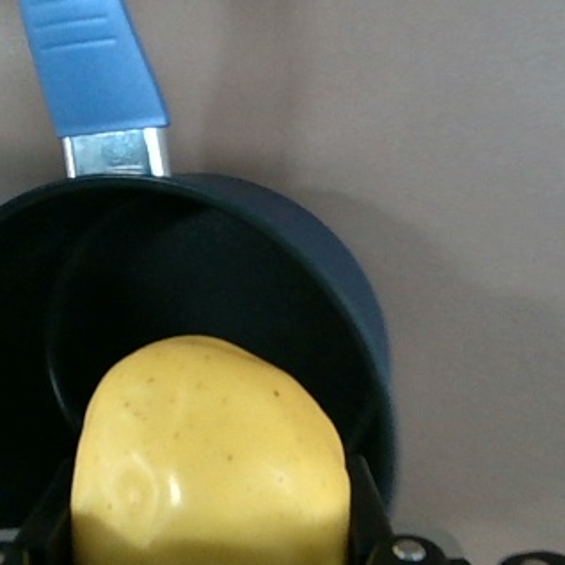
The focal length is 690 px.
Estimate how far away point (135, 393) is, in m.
0.133
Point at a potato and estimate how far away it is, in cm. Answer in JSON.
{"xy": [210, 493], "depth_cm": 12.0}
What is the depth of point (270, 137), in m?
0.282
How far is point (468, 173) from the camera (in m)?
0.268
